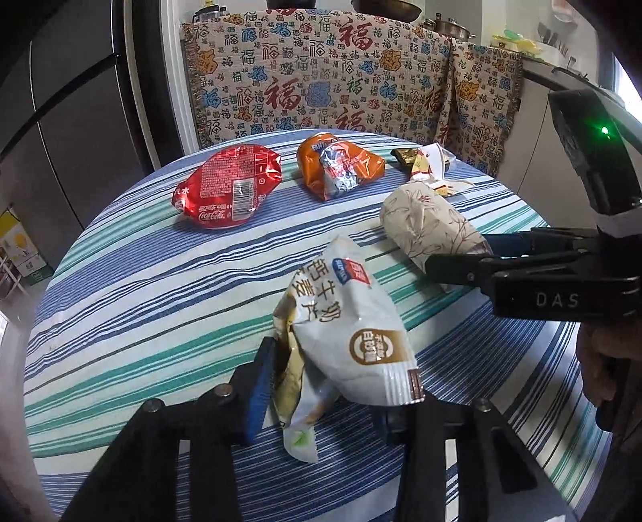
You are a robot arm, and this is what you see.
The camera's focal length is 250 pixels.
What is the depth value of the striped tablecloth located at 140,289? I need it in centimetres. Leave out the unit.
15.5
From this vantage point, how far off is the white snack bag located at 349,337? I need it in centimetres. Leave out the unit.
7.8
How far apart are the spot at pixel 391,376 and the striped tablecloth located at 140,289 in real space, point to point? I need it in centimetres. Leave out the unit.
18.3
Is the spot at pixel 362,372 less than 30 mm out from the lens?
No
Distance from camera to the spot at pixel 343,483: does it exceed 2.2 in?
Yes
